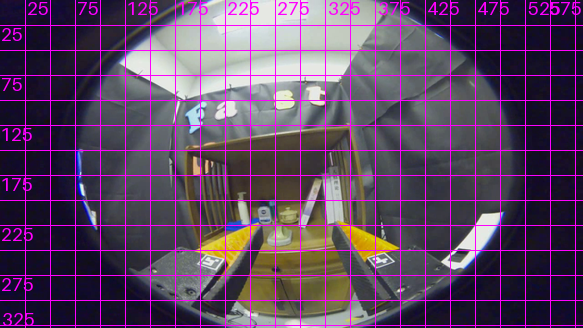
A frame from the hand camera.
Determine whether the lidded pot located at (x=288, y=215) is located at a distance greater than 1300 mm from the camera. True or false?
false
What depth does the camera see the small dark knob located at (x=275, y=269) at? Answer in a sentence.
The small dark knob located at (x=275, y=269) appears at a camera distance of 333 mm.
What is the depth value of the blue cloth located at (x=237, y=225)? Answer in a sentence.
The blue cloth located at (x=237, y=225) is at a depth of 567 mm.
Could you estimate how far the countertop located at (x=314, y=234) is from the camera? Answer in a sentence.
The countertop located at (x=314, y=234) has a depth from the camera of 465 mm.
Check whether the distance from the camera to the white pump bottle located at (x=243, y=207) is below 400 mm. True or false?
false
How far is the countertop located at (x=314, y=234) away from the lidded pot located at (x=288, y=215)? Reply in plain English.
Straight-line distance, the countertop located at (x=314, y=234) to the lidded pot located at (x=288, y=215): 193 mm.
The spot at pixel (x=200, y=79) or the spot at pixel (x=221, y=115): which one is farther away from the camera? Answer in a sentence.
Of the spot at pixel (x=200, y=79) and the spot at pixel (x=221, y=115), the one farther from the camera is the spot at pixel (x=200, y=79).
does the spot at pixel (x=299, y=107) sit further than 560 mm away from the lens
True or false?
true
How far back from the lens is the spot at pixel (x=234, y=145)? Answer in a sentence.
By my estimate, the spot at pixel (x=234, y=145) is 431 mm from the camera.
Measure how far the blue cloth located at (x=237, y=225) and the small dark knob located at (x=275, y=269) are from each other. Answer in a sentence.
The actual distance between the blue cloth located at (x=237, y=225) and the small dark knob located at (x=275, y=269) is close to 311 mm.
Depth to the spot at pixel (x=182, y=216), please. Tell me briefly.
The spot at pixel (x=182, y=216) sits 909 mm from the camera.
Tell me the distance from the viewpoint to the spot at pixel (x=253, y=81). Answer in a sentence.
The range from the camera to the spot at pixel (x=253, y=81) is 1391 mm.
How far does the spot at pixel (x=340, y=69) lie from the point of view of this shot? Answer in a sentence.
In camera coordinates, the spot at pixel (x=340, y=69) has a depth of 1494 mm.
